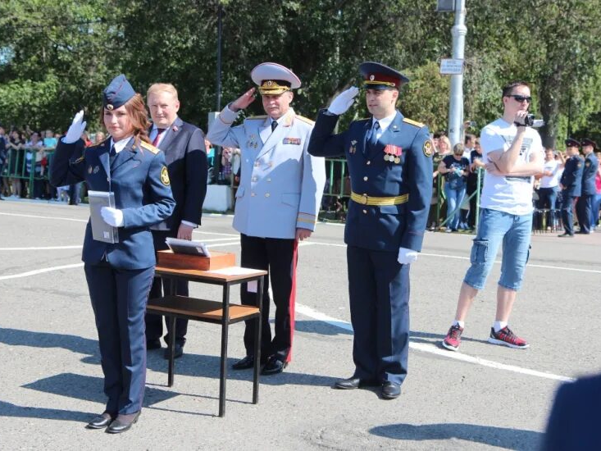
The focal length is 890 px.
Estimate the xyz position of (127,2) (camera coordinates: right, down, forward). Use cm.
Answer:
(-523, -673, 2689)

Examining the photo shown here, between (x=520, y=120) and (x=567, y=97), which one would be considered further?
(x=567, y=97)

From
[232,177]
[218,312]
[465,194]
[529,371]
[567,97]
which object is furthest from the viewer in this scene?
[567,97]

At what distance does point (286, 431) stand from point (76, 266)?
6236 millimetres

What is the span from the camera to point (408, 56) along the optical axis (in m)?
26.9

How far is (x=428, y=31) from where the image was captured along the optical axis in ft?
88.3

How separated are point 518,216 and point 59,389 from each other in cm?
366

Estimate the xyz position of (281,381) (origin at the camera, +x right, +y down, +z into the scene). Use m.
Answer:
(-0.13, 1.06, 6.01)

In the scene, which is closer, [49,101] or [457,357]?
[457,357]

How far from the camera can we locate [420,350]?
22.8 feet

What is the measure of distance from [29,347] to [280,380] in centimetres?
206

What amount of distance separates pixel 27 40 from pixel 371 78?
38245 millimetres

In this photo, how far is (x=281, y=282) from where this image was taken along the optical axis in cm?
620

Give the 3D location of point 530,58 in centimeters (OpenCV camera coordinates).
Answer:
(785, -570, 3035)

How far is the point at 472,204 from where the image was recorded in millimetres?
17817

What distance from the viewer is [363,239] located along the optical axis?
580 centimetres

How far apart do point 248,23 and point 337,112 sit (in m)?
21.0

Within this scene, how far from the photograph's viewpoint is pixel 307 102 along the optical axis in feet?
90.8

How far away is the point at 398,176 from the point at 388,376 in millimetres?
1291

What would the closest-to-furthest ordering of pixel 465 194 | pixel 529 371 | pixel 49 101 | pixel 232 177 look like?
1. pixel 529 371
2. pixel 465 194
3. pixel 232 177
4. pixel 49 101

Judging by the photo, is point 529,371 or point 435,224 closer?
point 529,371

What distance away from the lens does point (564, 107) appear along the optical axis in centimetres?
3509

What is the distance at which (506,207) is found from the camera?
22.7ft
